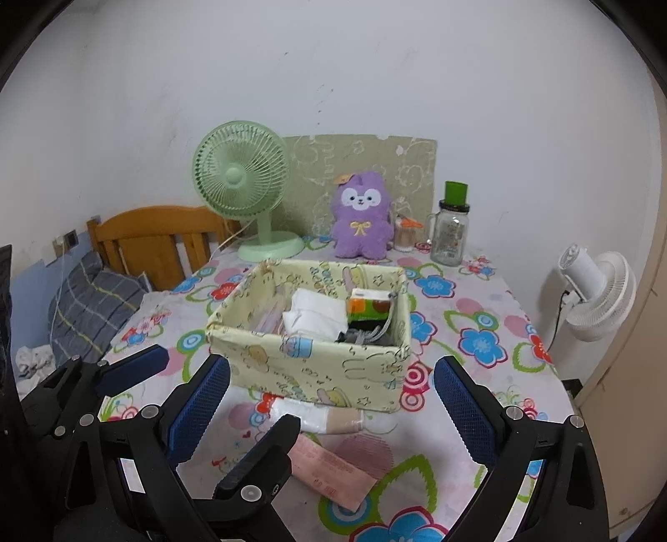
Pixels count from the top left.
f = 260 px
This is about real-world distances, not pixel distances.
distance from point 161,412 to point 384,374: 0.183 m
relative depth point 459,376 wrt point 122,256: -0.837 m
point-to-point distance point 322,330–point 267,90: 0.649 m
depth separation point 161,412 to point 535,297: 0.604 m
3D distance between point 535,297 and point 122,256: 1.727 m
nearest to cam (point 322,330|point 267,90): point 322,330
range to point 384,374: 0.212 m
